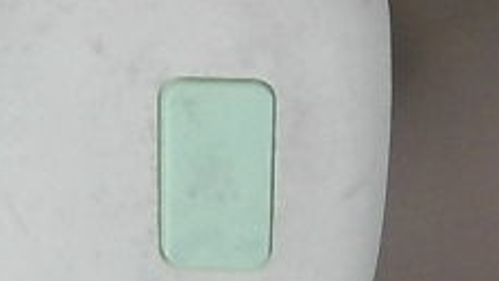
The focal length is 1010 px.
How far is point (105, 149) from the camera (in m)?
0.224
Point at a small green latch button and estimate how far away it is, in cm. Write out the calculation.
Pixel: (216, 125)
Endpoints: (216, 79), (216, 269)
Span in the image = 269 - 79 = 190 px
Real span ≈ 4.5 cm
Depth = focal length × real span / span in the image = 1010 × 4.5 / 190 = 23.9 cm
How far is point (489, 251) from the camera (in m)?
0.422
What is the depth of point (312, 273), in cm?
23.4
